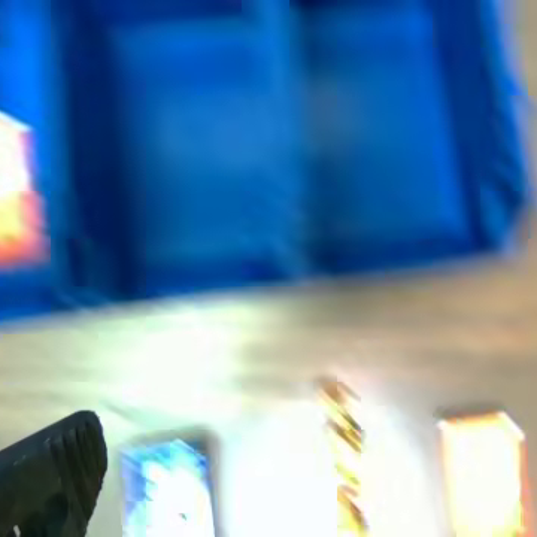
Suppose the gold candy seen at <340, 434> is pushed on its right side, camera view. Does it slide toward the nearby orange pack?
No
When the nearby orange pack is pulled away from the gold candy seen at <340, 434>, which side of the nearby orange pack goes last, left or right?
Left
